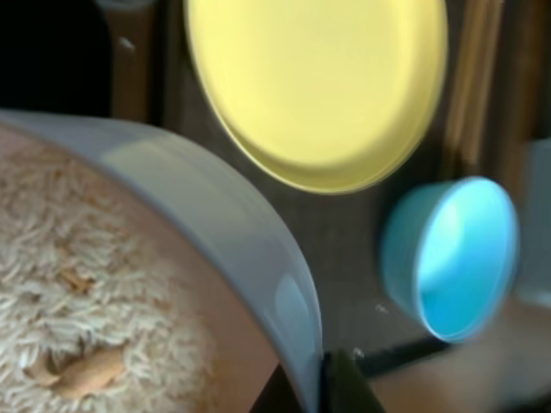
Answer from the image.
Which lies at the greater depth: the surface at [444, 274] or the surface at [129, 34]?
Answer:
the surface at [444, 274]
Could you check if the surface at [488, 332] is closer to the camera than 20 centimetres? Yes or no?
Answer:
no
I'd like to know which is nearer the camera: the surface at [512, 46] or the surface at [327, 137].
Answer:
the surface at [327, 137]
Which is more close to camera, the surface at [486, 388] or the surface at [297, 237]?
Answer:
the surface at [297, 237]
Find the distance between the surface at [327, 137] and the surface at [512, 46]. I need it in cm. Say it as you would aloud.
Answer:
twenty-three centimetres
